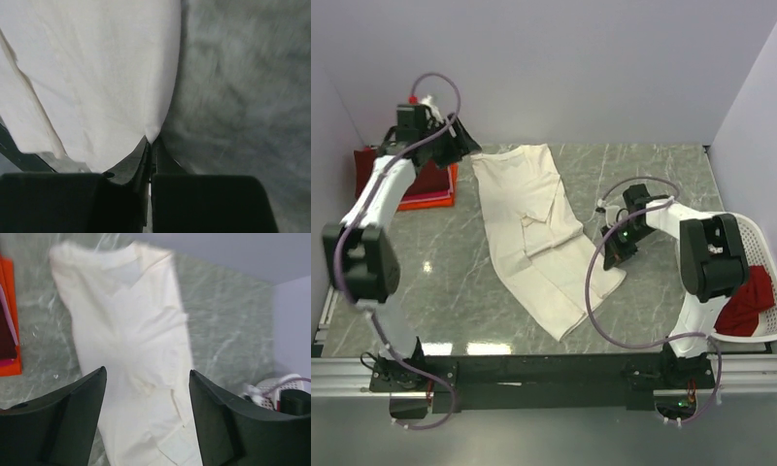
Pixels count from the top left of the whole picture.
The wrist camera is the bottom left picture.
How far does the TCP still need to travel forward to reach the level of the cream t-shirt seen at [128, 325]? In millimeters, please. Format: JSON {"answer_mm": 205}
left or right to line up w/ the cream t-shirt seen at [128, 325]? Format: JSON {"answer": "left"}
